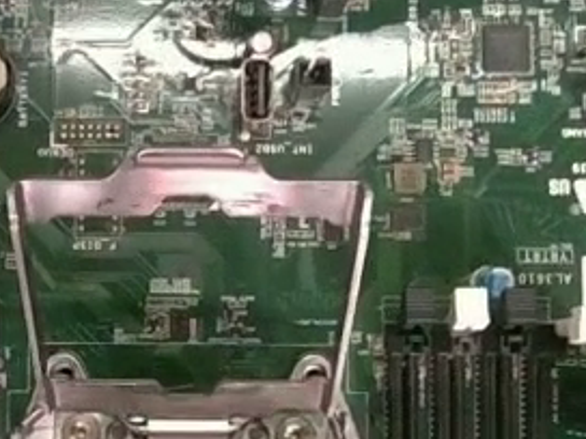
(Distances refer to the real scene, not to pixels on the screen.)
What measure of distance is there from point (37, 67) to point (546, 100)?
11.6 cm

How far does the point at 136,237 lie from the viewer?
190 mm

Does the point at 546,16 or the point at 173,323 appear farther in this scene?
the point at 546,16

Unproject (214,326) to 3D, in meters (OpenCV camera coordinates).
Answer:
(-0.018, 0.024, 0.189)

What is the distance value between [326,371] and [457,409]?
1.17 inches

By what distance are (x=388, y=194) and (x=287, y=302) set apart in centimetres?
3.3

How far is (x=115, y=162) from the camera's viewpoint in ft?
0.630

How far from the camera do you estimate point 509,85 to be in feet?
0.674

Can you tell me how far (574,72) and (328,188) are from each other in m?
0.089

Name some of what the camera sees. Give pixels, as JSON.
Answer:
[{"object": "cpu cover", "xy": [192, 190]}]

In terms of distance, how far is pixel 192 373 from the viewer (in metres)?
0.187

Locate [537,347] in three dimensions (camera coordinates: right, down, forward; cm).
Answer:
(5.2, 2.8, 19.1)

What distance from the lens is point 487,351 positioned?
0.190 m

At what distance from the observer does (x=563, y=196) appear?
203mm

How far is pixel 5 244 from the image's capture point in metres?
0.186

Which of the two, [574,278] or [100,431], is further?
[574,278]

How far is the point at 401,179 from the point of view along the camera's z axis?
19.7cm
